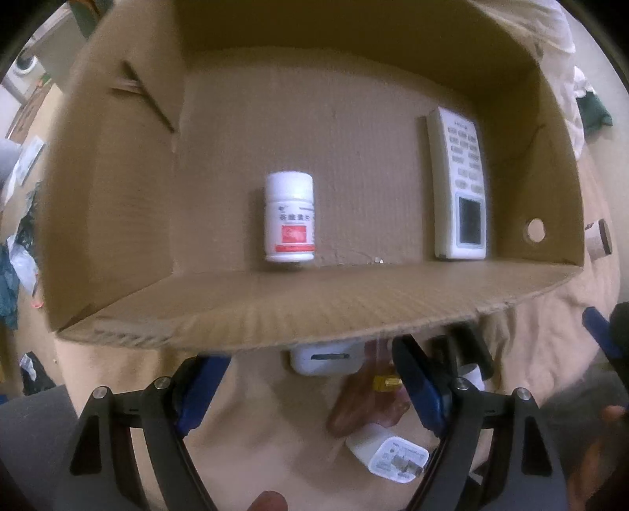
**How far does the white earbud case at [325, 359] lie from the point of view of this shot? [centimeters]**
12.7 cm.

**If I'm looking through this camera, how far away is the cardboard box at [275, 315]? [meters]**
0.064 m.

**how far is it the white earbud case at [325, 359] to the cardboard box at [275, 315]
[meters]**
0.076 m.

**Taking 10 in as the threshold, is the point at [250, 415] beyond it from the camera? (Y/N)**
N.

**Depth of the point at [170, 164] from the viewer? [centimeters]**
12.3 cm.

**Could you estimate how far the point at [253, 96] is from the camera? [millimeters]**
133 mm.

